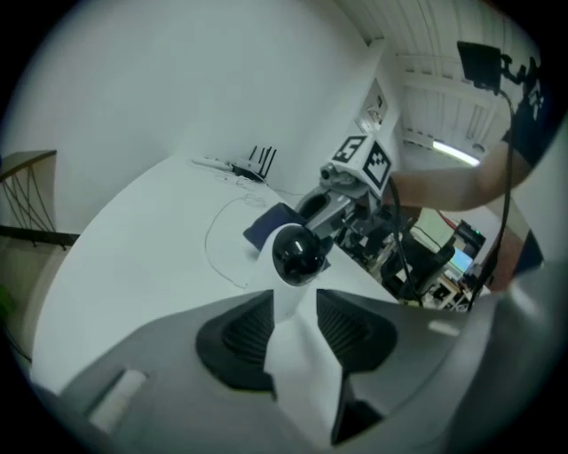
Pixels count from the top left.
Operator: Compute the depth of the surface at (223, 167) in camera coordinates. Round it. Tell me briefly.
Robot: The depth is 72 centimetres.
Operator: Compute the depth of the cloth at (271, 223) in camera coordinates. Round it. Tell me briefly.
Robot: The depth is 17 centimetres.
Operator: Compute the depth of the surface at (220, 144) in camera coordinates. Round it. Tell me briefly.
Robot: The depth is 76 centimetres.
